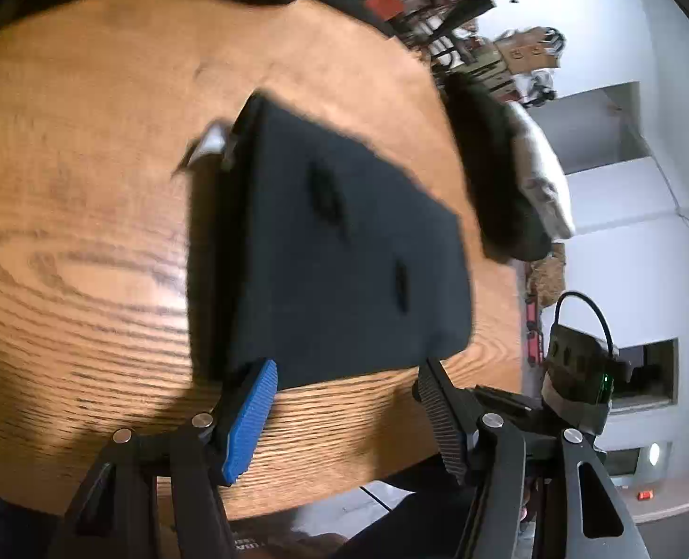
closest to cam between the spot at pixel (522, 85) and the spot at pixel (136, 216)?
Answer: The spot at pixel (136, 216).
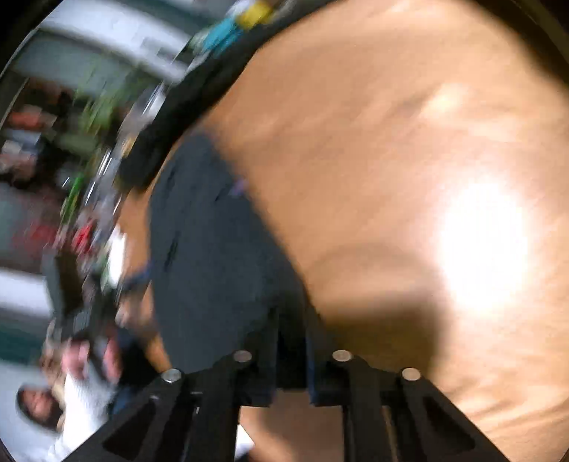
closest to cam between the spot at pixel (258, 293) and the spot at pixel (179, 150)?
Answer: The spot at pixel (258, 293).
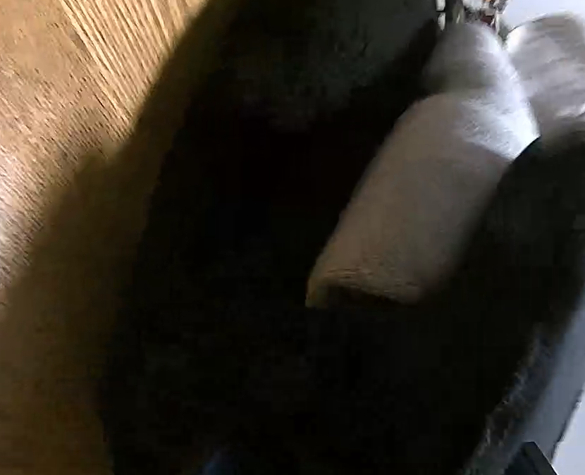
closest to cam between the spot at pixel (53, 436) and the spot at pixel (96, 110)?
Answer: The spot at pixel (53, 436).
